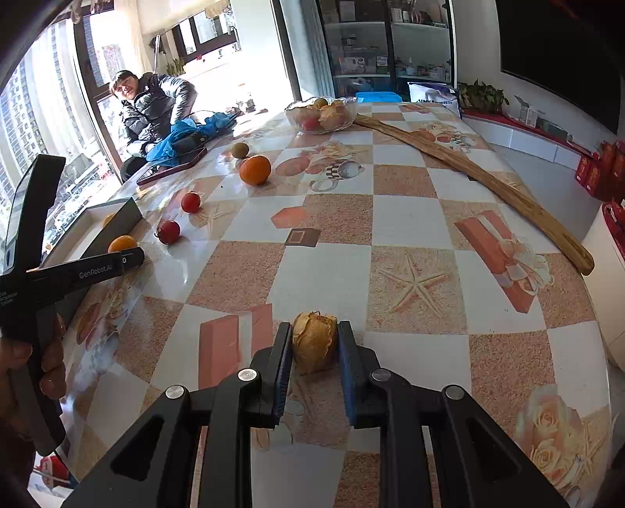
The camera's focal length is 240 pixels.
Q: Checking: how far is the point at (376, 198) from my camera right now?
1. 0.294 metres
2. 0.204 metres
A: 2
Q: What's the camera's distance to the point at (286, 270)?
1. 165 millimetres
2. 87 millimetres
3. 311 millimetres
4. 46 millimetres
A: 1
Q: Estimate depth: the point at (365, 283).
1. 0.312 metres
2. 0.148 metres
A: 2
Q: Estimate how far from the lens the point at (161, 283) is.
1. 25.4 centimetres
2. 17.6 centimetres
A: 2
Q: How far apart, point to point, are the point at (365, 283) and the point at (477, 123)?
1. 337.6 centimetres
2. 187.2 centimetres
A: 2
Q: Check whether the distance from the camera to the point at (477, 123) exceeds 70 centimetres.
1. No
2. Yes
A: 2
